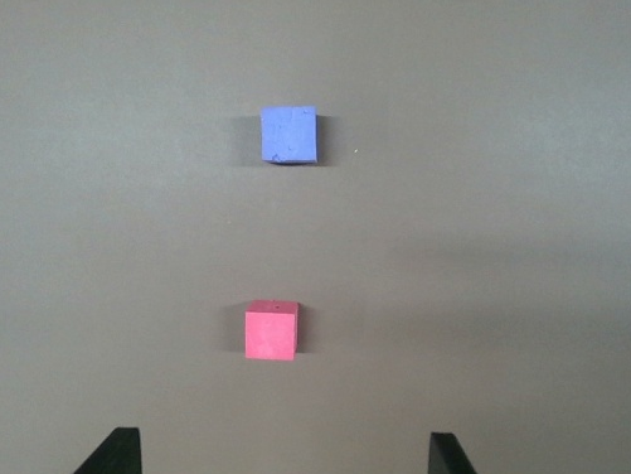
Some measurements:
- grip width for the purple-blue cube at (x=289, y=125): 2.3 in
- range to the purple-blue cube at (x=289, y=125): 21.5 in
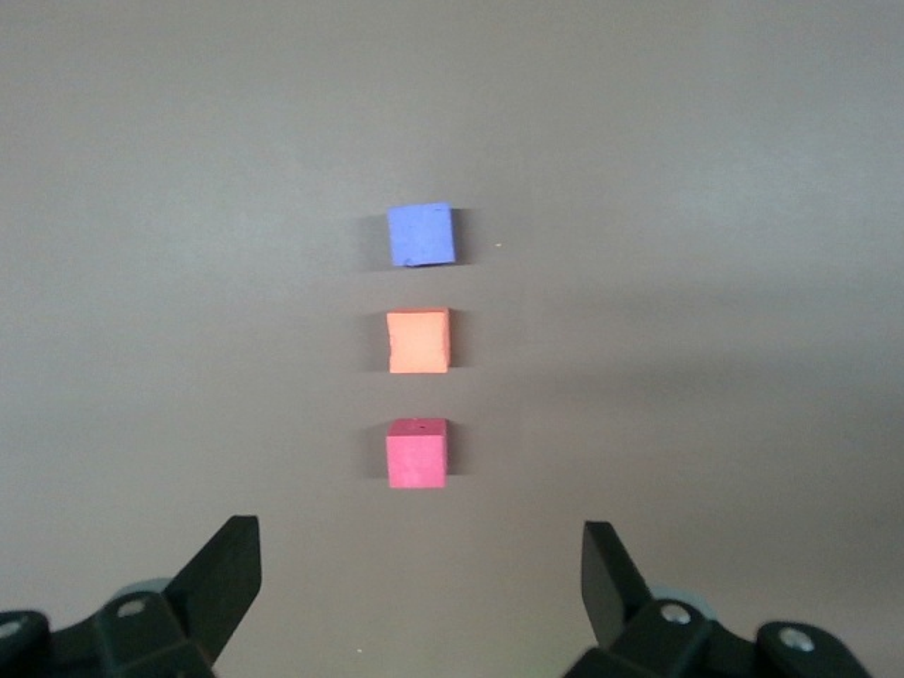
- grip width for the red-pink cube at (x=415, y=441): 2.5 in
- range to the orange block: 22.3 in
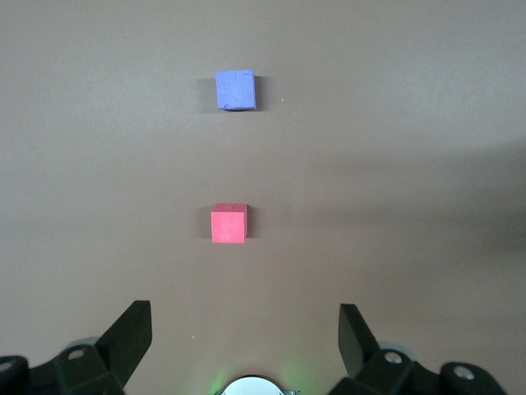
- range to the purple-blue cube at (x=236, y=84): 20.4 in
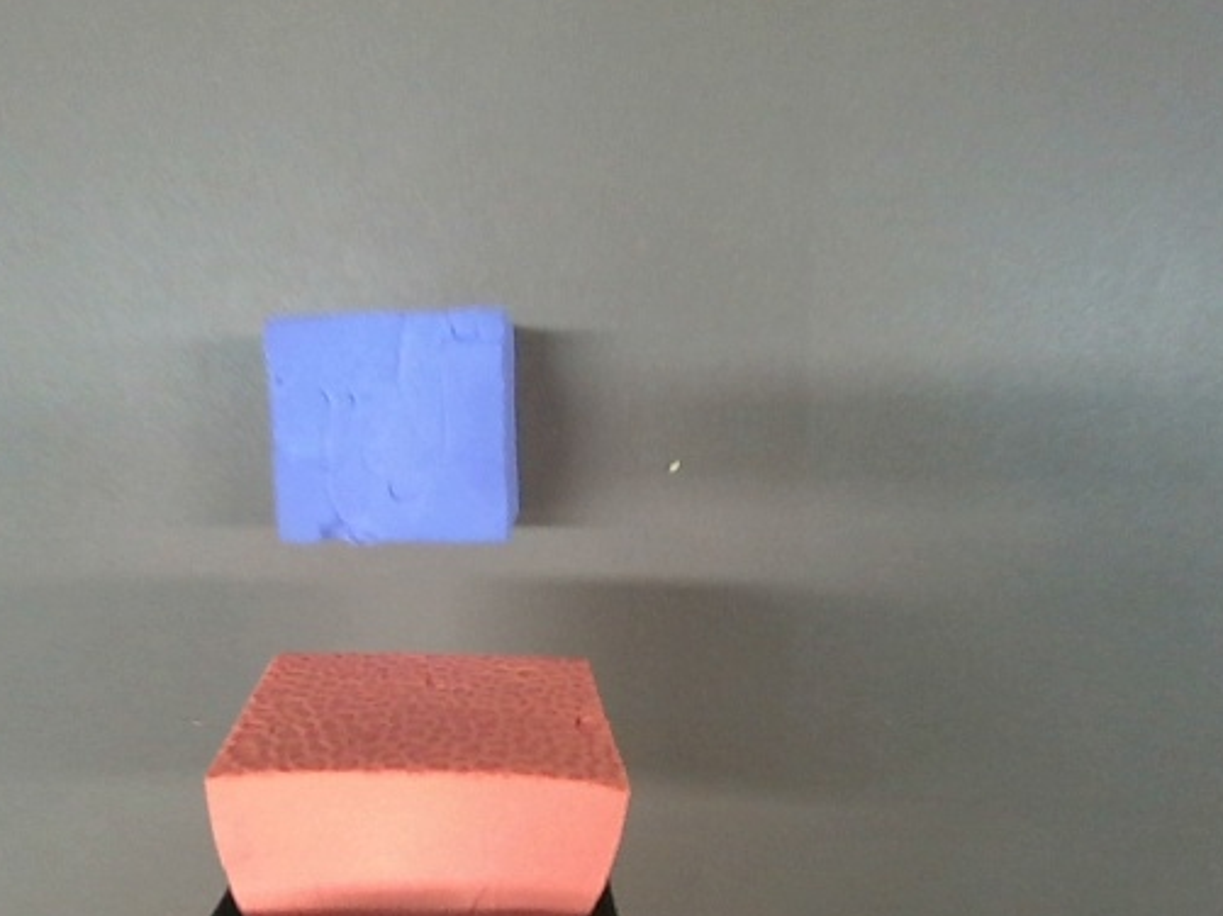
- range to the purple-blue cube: 9.4 in
